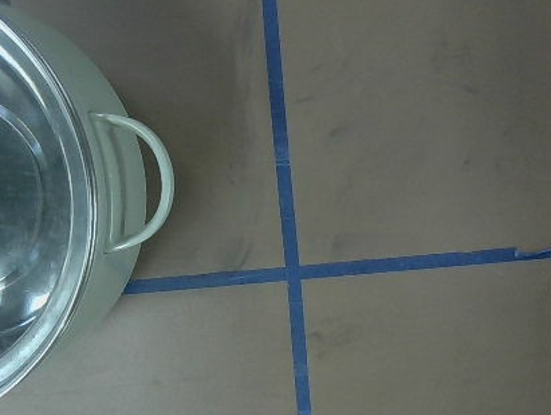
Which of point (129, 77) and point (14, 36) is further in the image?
point (129, 77)

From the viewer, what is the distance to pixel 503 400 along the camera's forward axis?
0.44 m

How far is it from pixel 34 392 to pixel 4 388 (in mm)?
154

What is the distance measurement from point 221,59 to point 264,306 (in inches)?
6.88

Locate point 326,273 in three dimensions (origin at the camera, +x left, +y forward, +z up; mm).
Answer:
(-36, 439, -46)

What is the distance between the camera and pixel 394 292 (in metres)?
0.44

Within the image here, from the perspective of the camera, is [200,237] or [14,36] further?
[200,237]

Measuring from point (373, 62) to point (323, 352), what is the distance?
20.4 cm

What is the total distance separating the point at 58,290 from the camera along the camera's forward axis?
31.0 cm

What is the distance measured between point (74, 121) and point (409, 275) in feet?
0.83

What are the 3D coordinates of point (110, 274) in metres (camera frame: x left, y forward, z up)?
(0.094, 0.346, -0.038)

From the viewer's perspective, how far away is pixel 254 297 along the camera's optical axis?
440 millimetres

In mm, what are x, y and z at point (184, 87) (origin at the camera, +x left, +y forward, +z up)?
(63, 430, 82)

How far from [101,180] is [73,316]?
7.1cm

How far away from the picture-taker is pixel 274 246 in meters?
0.44

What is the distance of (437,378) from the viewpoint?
443 millimetres

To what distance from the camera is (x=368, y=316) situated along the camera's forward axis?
44.1 cm

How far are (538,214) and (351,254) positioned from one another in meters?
0.13

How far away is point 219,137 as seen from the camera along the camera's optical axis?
0.43 m

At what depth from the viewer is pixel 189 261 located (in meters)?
0.44

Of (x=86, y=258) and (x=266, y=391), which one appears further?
(x=266, y=391)
